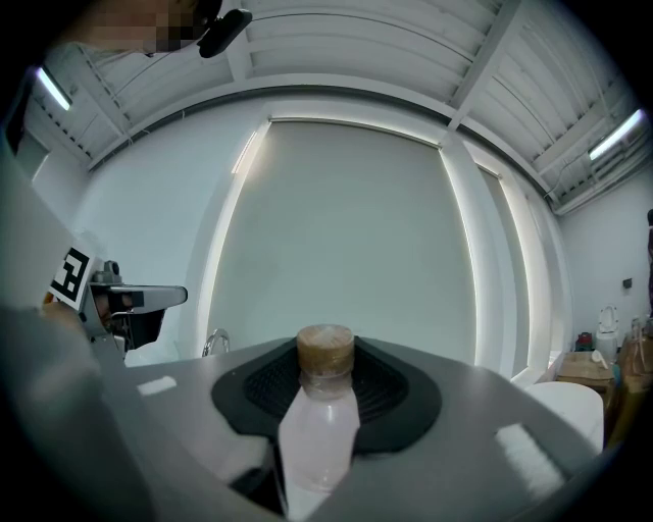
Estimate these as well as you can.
how far the point at 367,120 from the point at 314,211
(A) 18.5 inches
(B) 180.2 inches
(C) 84.4 inches
(D) 39.5 inches
-> D
is the point at 210,280 further away than 60 inches from cam
(A) No
(B) Yes
-> A
Which is nearer to us in this shot, the point at 367,120 or the point at 218,259?
(A) the point at 367,120
(B) the point at 218,259
-> B
Work out how far the point at 429,267 is from the point at 218,259.
(A) 28.4 inches
(B) 43.8 inches
(C) 18.4 inches
(D) 11.9 inches
-> B
For this image, determine the depth of the point at 463,201.
(A) 35.9 inches
(B) 73.7 inches
(C) 17.5 inches
-> A
